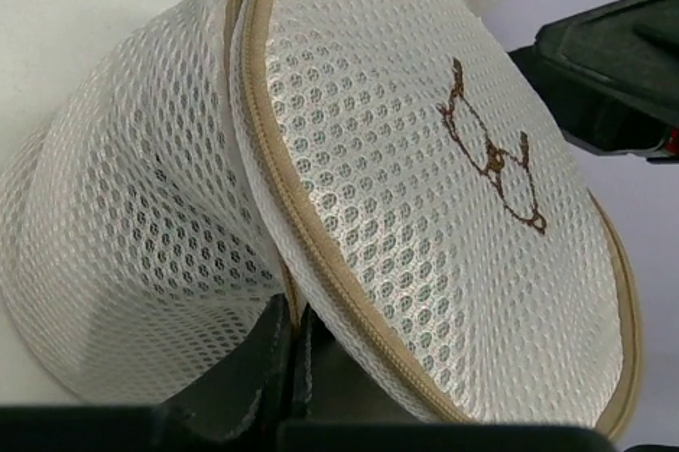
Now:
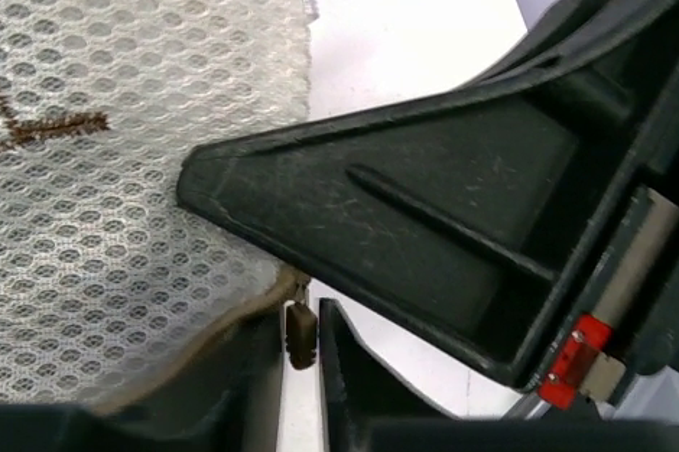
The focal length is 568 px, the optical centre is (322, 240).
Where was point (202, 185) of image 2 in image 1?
moved
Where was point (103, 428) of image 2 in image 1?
on the gripper
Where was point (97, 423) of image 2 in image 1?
on the gripper
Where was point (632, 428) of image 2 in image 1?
on the gripper
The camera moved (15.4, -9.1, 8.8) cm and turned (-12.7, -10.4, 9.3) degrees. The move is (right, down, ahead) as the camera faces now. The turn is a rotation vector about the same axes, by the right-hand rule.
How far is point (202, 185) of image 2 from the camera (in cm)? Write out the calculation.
Match in image 1: it moved, so can't triangulate
Depth ≈ 11.3 cm
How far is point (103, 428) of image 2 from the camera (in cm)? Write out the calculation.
Match in image 1: it moves with the camera, so can't triangulate
Depth ≈ 4.0 cm
